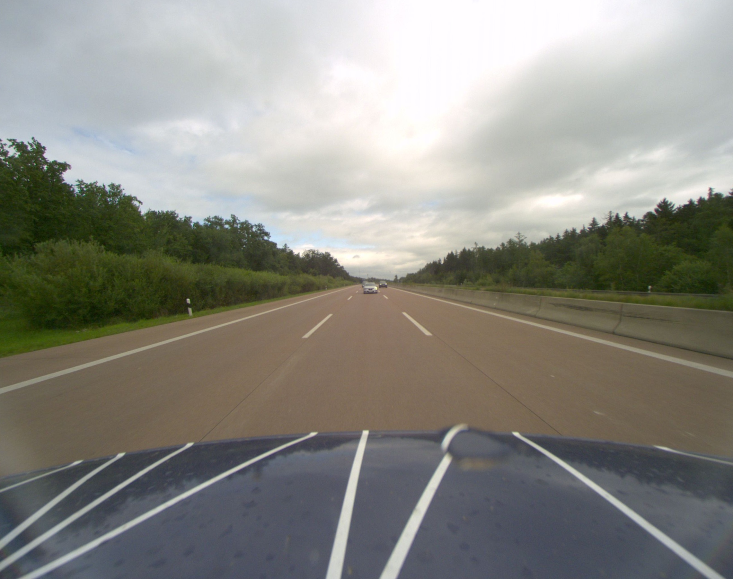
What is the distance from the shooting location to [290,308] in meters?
19.5

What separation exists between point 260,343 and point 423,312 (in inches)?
338

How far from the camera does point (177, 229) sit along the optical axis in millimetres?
50735

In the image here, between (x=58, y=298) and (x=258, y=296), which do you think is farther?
(x=258, y=296)

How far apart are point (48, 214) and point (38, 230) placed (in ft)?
7.90

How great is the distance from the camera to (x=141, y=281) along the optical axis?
1732cm

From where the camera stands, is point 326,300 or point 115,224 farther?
point 115,224

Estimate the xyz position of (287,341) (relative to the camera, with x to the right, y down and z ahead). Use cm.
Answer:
(-230, 151, 848)

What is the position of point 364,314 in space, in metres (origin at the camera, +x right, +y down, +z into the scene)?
(-0.09, 1.24, 14.48)

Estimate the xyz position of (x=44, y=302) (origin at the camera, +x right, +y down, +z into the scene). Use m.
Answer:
(-14.79, 0.60, 13.43)

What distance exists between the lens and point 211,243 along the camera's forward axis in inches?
2166

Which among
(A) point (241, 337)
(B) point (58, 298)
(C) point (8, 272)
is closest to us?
(A) point (241, 337)

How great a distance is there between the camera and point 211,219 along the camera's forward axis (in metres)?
79.2

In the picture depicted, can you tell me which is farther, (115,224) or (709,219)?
(709,219)

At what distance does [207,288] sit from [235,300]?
18.6 feet

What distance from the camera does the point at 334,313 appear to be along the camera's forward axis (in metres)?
15.5

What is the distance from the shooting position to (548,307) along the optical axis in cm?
1052

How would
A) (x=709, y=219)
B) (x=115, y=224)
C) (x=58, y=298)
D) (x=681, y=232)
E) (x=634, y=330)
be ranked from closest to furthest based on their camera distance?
(x=634, y=330), (x=58, y=298), (x=115, y=224), (x=709, y=219), (x=681, y=232)

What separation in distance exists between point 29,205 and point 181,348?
46.9 m

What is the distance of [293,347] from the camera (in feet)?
25.4

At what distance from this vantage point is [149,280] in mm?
18224

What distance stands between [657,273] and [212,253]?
74875 millimetres

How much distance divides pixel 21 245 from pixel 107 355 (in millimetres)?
37589
